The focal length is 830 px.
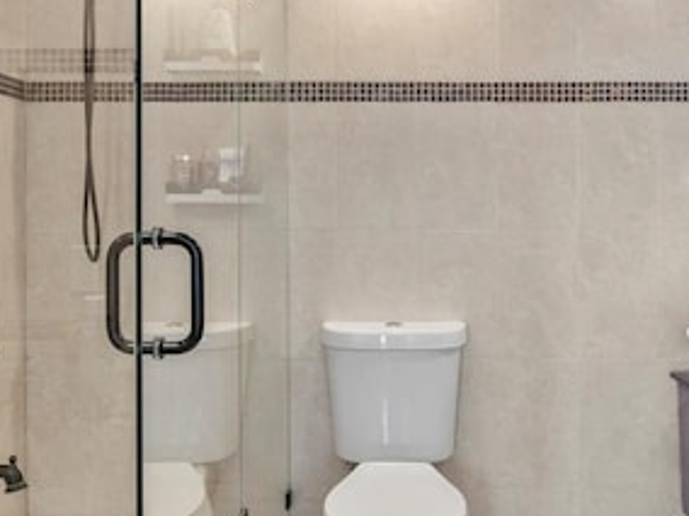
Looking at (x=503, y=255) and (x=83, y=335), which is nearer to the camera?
(x=83, y=335)

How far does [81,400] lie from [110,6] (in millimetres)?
588

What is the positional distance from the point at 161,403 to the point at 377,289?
1316 mm

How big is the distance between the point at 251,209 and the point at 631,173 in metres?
1.21

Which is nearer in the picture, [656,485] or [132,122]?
[132,122]

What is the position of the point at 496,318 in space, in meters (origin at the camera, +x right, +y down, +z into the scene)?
(0.47, 0.18, 2.55)

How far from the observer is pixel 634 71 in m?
2.46

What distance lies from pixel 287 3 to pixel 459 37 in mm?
542

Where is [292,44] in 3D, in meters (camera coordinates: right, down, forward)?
(-0.16, -0.66, 2.52)

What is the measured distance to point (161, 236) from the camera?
1.30m

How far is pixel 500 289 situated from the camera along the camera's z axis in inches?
100

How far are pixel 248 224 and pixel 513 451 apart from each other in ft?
3.85

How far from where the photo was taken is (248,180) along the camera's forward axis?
200 centimetres

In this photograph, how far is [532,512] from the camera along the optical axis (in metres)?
2.60

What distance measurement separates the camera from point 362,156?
2.54 metres

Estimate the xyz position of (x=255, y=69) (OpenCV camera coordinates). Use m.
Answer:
(-0.22, -0.48, 2.07)

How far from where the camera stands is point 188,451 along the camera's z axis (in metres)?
1.47

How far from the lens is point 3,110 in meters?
1.28

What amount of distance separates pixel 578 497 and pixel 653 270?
745mm

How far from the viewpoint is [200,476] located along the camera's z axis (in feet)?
5.10

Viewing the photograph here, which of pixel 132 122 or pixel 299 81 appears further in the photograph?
pixel 299 81
